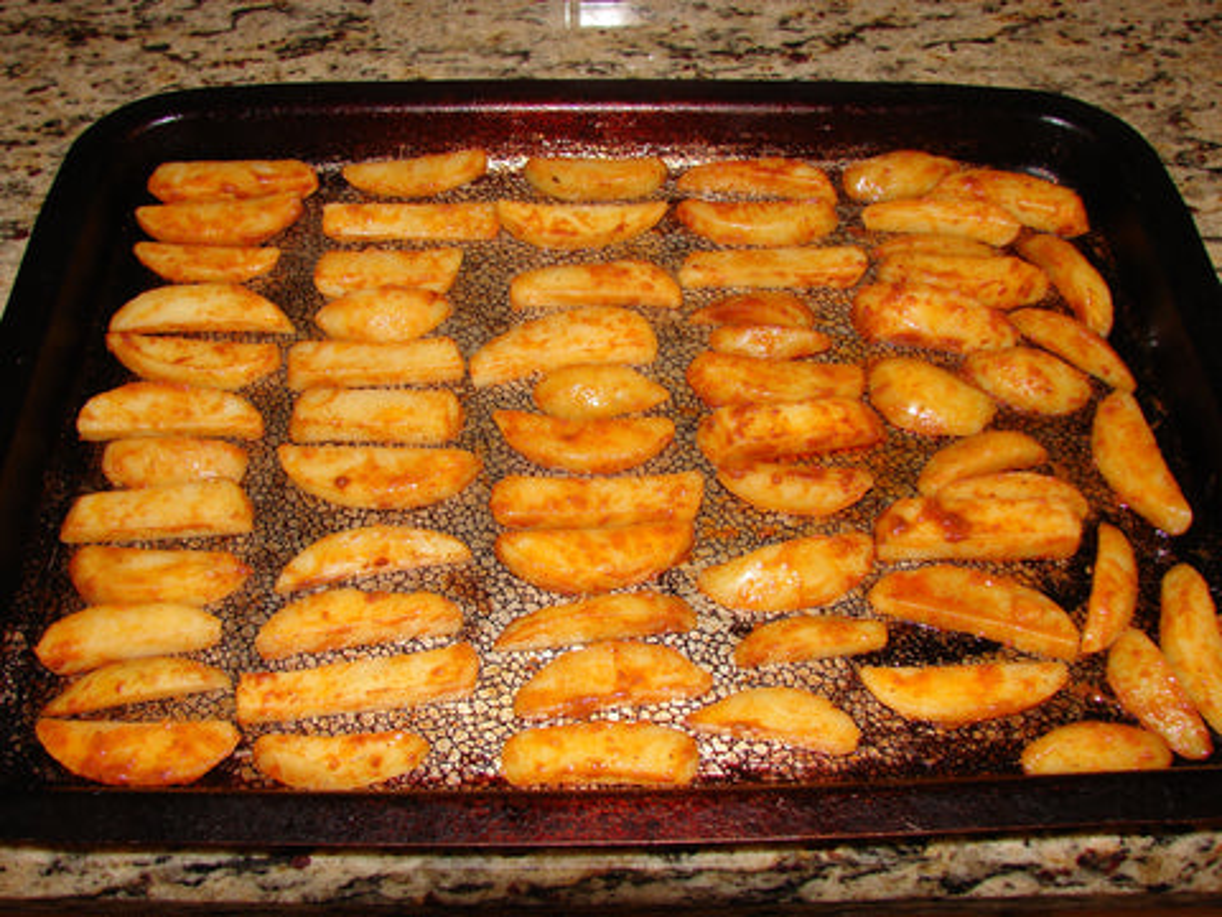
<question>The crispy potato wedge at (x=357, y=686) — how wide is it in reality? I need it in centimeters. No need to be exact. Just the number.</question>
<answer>2</answer>
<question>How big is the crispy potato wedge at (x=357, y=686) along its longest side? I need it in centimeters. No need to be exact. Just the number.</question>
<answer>8</answer>
